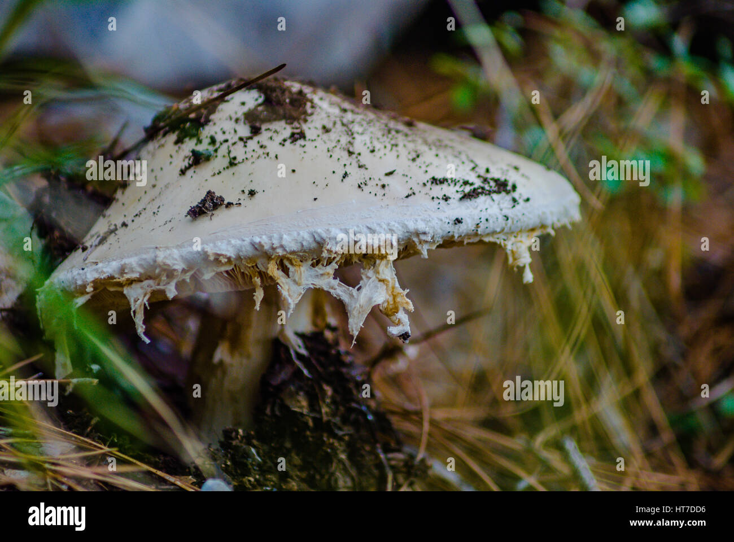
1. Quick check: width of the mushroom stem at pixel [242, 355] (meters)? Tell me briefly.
The mushroom stem at pixel [242, 355]: about 0.020 metres.
